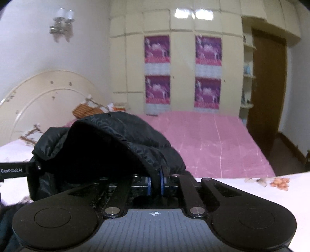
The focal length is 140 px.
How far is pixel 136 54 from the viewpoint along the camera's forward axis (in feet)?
6.329

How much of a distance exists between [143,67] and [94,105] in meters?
0.921

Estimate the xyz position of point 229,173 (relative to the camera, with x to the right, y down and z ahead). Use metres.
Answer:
(0.420, 0.229, 0.728)

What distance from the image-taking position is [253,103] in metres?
2.187

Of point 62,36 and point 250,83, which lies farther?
point 250,83

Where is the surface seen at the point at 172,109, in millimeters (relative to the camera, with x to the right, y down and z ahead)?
(260, -363, 2173)

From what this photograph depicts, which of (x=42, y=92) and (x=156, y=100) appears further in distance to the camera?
(x=156, y=100)

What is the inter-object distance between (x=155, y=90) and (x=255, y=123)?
2015 millimetres

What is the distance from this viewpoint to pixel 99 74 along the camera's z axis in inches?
73.07

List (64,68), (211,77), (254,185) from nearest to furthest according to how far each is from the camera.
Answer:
1. (254,185)
2. (64,68)
3. (211,77)

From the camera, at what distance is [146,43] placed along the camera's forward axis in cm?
182.5

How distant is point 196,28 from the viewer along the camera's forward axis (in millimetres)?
1573

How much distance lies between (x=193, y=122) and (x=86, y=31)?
1752 mm

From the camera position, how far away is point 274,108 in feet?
6.897

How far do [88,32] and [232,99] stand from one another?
2231mm

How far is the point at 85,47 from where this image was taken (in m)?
1.461

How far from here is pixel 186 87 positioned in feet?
6.554
